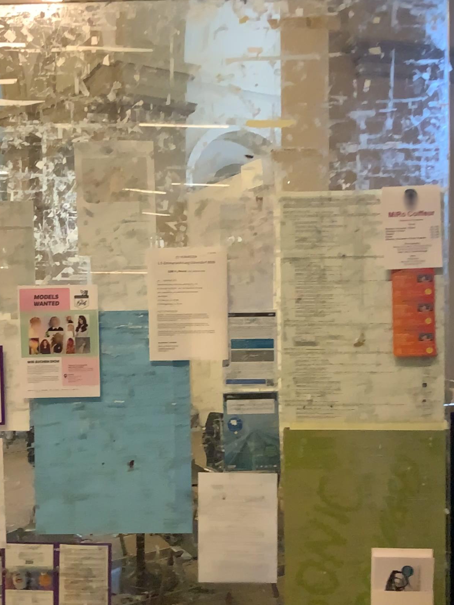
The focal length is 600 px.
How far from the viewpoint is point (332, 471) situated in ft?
5.26

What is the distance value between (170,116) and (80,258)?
1.47ft

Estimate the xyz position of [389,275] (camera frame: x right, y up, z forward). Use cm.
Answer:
(42, 7, 158)

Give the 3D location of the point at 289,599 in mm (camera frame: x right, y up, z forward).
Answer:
(169, -800, 1608)

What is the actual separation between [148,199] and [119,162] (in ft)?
0.41

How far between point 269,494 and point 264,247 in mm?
660

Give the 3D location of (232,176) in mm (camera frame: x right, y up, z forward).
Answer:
(16, 335, 1604)

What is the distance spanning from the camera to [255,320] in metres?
1.59

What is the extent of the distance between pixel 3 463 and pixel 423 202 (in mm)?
1308

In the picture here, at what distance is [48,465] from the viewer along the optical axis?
63.6 inches

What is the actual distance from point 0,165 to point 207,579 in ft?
4.09

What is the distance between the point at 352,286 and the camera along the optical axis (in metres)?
1.60

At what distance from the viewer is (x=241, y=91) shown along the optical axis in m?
1.60

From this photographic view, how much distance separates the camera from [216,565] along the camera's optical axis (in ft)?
5.30

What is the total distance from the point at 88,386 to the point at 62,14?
978 millimetres

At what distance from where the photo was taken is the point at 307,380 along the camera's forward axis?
5.26 feet

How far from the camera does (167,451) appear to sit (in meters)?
1.61

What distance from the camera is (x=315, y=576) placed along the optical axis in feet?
5.24
